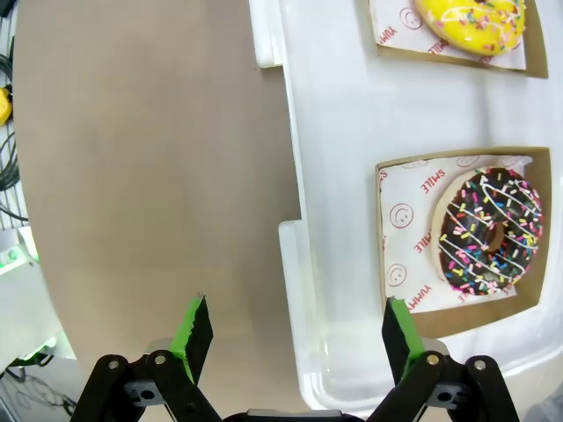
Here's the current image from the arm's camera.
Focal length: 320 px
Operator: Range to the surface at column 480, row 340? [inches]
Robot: 9.4 inches
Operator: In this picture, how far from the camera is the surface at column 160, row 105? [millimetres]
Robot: 211 millimetres
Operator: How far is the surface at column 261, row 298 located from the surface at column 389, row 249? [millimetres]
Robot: 104 millimetres
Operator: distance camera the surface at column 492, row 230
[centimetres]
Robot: 18.5 centimetres
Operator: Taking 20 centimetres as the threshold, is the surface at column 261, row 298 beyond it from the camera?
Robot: yes
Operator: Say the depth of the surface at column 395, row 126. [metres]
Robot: 0.203 metres
